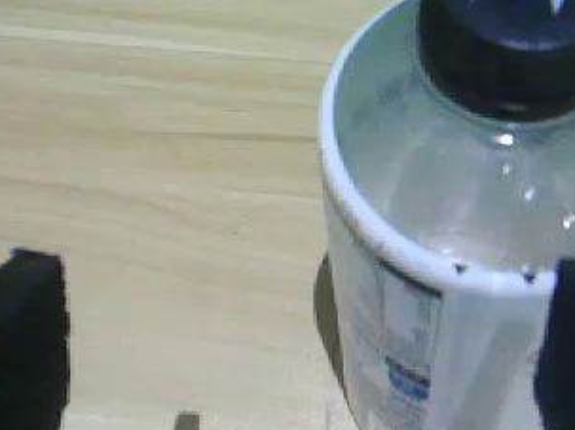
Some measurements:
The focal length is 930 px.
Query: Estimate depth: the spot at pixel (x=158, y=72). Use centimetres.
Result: 36.0 centimetres
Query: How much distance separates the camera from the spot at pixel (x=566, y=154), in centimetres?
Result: 14.5 centimetres
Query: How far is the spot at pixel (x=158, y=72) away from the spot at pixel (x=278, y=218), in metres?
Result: 0.081 metres
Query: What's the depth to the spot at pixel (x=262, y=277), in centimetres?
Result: 31.8 centimetres
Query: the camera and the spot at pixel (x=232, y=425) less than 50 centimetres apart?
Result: Yes
